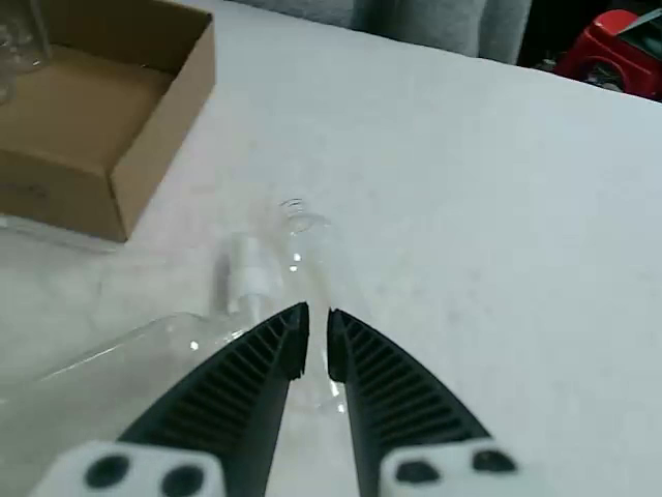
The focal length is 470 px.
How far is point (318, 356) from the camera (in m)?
0.233
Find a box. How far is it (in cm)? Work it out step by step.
Pixel: (93, 104)
Edges: (15, 89), (186, 132)
Size in pixels = sqrt((186 - 15)^2 + (132 - 89)^2) = 176 px
Actual size: about 11.4 cm
Depth = focal length * actual size / size in pixels = 470 * 11.4 / 176 = 30.4 cm
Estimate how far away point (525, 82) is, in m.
0.428
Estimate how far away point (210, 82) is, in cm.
32.6
